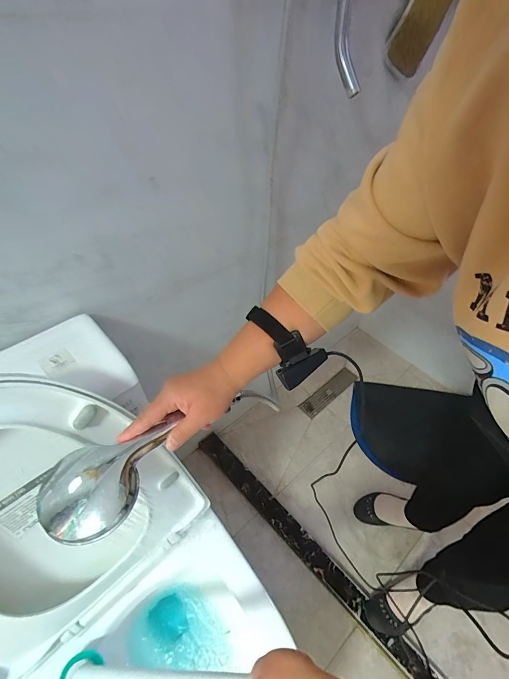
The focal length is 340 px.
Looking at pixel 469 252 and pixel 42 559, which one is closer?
pixel 469 252

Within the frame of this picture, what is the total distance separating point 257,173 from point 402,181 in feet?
1.583

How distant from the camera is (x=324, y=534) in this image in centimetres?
94.3

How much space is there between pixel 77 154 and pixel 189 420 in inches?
13.26

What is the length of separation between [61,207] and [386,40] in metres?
0.729

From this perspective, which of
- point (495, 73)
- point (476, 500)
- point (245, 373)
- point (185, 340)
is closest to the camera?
point (495, 73)

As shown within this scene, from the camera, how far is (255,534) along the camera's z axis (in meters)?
0.972

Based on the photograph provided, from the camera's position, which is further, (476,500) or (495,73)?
(476,500)

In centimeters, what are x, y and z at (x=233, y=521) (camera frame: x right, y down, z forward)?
(-5.8, 55.3, 97.5)

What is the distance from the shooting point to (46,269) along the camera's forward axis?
21.53 inches

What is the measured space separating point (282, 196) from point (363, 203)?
1.587ft

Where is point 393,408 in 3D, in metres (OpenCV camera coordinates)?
(0.557, 0.283, 1.284)

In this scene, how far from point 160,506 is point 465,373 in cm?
123.7

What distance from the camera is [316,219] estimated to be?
934 millimetres

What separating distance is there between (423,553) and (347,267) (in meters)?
0.974

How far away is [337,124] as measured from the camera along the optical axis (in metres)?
0.792

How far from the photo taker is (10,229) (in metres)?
0.497

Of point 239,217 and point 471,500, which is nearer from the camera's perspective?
point 239,217

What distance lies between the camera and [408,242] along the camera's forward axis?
0.322 m

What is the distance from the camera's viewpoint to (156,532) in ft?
1.916

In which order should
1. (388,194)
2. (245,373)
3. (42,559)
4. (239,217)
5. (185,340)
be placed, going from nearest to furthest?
(388,194) → (245,373) → (42,559) → (239,217) → (185,340)

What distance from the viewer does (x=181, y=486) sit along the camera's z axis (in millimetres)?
599

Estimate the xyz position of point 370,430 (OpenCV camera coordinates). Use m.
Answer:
(0.450, 0.357, 1.234)
